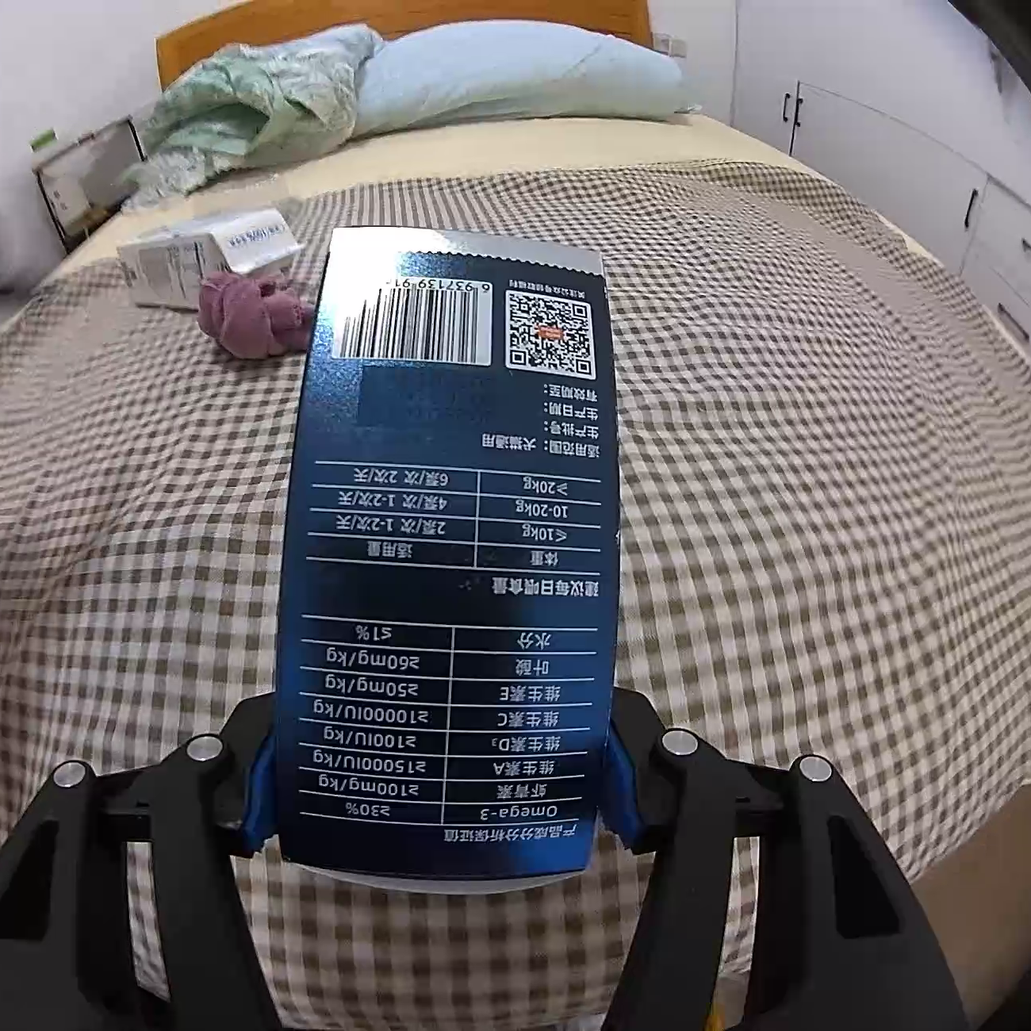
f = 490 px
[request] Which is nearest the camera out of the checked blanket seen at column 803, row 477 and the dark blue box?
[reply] the dark blue box
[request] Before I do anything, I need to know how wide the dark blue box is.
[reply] 6.4 cm
